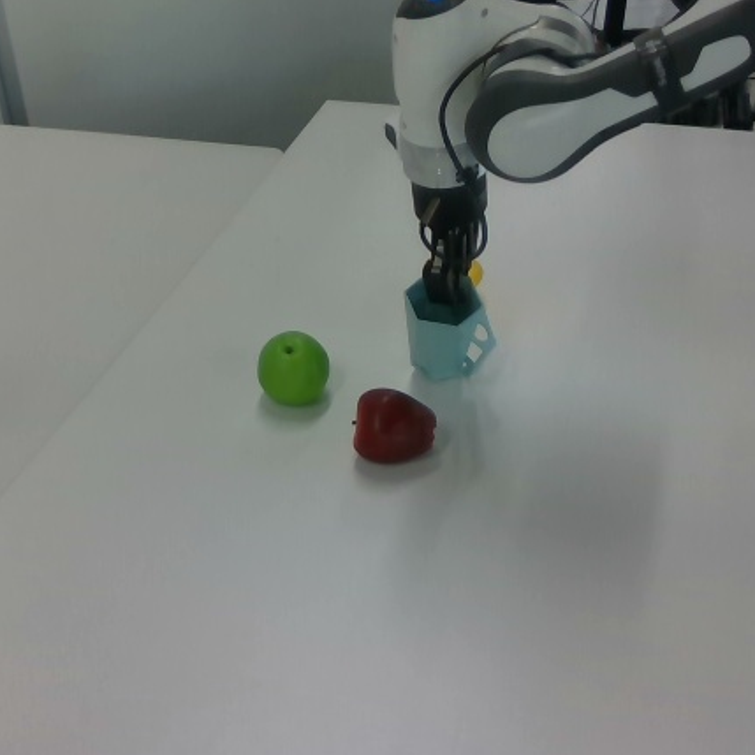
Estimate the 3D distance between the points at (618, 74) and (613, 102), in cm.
2.3
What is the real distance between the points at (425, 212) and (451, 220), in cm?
2.8
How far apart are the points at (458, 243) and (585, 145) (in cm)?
23.9
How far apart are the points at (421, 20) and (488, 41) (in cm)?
6.5
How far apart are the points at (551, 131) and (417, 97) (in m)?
0.150
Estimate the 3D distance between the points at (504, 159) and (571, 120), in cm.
6.1
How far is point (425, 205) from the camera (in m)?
1.067
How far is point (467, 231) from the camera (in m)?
1.123
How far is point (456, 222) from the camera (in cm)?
106.8
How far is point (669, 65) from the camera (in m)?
0.827
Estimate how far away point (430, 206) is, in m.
1.063
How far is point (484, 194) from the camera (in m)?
1.069
